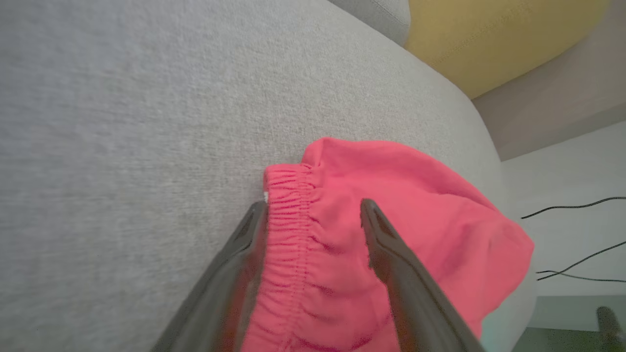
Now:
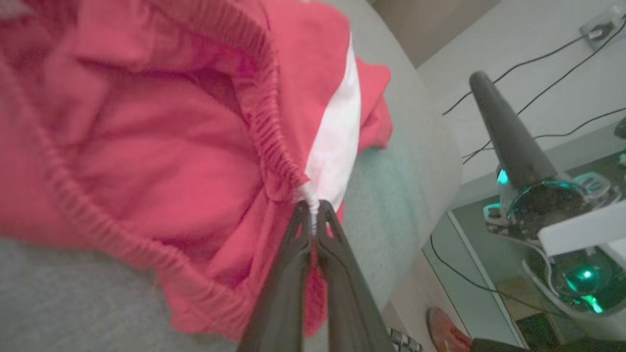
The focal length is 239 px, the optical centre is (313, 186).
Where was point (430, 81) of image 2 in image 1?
[514, 180]
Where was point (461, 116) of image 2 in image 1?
[541, 227]
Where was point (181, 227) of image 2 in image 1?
out of view
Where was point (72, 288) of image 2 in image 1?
out of view
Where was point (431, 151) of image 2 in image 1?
[518, 288]
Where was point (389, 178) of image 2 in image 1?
[483, 329]
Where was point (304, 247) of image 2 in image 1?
moved
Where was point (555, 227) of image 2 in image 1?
out of view
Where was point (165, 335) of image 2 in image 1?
out of view
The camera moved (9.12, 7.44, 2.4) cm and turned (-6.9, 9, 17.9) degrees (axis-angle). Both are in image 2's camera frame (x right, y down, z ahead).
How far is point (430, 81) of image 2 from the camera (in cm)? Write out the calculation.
Same point in image 1: (514, 180)
Lens distortion: small
Corrected for the turn = (514, 180) rotated by (6.9, -9, -17.9) degrees = (447, 102)
Shift in y = 102 − 81 = 21 px
Pixels from centre = 102 − 186 = -84 px
Depth = (focal length × move down − pixels from centre × move ahead) ÷ shift = (239 × 7.44 − (-84) × 2.4) ÷ 21 = (1778.16 − (-201.6)) ÷ 21 = 1979.76 ÷ 21 = 94.3 cm
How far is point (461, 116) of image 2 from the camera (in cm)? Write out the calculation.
Same point in image 1: (541, 227)
Lens distortion: too large to triangulate
Depth by eye ≈ 90.1 cm
